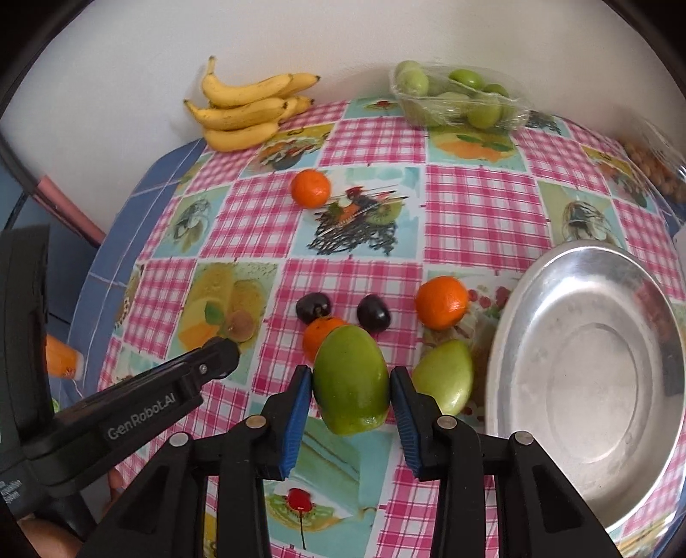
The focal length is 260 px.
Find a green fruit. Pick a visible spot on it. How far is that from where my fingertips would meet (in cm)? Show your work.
Where the fingertips would meet: at (349, 375), depth ~ 12.9 cm
Green fruit: at (351, 388), depth ~ 10.8 cm
Ahead = object depth - fingertip depth = 10.8 - 12.9 = -2.1 cm
Right of the fingertips ~ 0.0 cm
Down from the fingertips ~ 0.0 cm
Straight-line distance = sqrt(ahead**2 + right**2 + down**2) = sqrt((-2.1)**2 + 0.0**2 + 0.0**2) = 2.1 cm
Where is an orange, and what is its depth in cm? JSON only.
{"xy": [441, 301], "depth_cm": 15.8}
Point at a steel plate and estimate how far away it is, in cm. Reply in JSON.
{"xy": [565, 365], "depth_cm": 14.5}
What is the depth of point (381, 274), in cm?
21.0
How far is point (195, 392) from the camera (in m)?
0.089
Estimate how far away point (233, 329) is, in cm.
21.0
